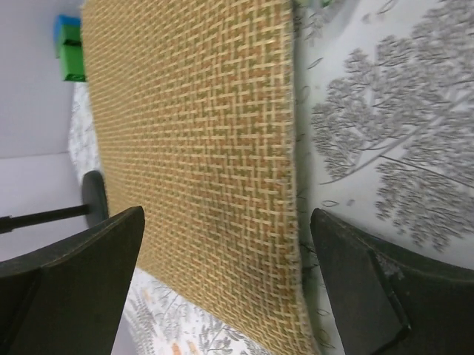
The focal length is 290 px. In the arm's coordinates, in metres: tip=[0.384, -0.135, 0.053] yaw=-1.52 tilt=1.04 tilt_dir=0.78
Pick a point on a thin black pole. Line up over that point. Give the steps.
Thin black pole: at (37, 218)
Going straight down, the gripper lands at: (253, 208)
Offset right in the picture ≈ -0.354 m
Offset up in the picture ≈ -0.079 m
Picture right, in the arm's axes = (cos(yaw), sin(yaw)) = (cos(-1.52), sin(-1.52)) = (0.051, -0.999)
Picture up, in the arm's axes = (-sin(yaw), cos(yaw)) = (0.999, 0.051)
Move = offset right × picture right + offset up × picture up = -0.354 × (0.051, -0.999) + (-0.079) × (0.999, 0.051) = (-0.097, 0.350) m
Target = tip + move = (0.384, -0.135) + (-0.097, 0.350) = (0.287, 0.215) m
Distance to move = √((-0.097)² + 0.350²) = 0.363 m
Lined up before moving (within 0.02 m)? 0.363 ≥ 0.02, so no
